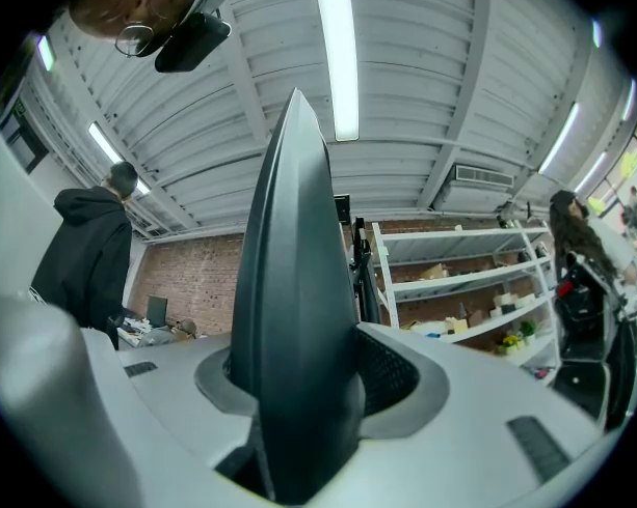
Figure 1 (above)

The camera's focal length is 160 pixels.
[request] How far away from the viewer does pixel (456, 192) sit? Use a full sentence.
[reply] Pixel (456, 192) sits 1.55m from the camera.
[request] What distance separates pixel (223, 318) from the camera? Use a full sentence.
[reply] From the lens, pixel (223, 318) is about 1.71m away.
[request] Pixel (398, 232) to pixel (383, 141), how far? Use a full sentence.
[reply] The estimated distance from pixel (383, 141) to pixel (398, 232) is 1.15m.
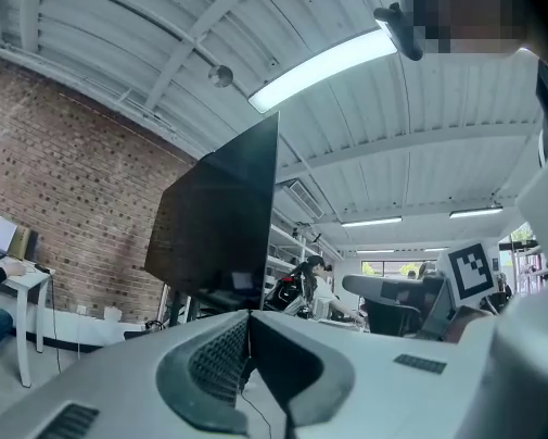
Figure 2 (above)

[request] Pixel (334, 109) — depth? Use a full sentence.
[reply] Pixel (334, 109) has a depth from the camera of 1.60m.
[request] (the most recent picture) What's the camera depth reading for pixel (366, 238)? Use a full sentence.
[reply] Pixel (366, 238) sits 4.81m from the camera.
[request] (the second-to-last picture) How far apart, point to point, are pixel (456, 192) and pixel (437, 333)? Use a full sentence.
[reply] The distance from pixel (456, 192) to pixel (437, 333) is 1.76m.
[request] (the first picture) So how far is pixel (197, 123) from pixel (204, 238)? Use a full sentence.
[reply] A straight line from pixel (197, 123) to pixel (204, 238) would be 1.84m long.
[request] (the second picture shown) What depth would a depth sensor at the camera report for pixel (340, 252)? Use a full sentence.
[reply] The depth of pixel (340, 252) is 5.23m.
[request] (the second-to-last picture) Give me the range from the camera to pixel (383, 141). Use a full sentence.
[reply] The camera depth at pixel (383, 141) is 1.40m.
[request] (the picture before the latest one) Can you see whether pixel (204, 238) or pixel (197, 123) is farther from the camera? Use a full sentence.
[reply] Of pixel (204, 238) and pixel (197, 123), the one farther from the camera is pixel (204, 238).
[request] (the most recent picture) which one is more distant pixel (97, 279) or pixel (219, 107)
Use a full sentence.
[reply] Between pixel (97, 279) and pixel (219, 107), the greater distance from the camera belongs to pixel (219, 107).
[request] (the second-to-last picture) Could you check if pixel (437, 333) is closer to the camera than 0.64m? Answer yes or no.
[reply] no
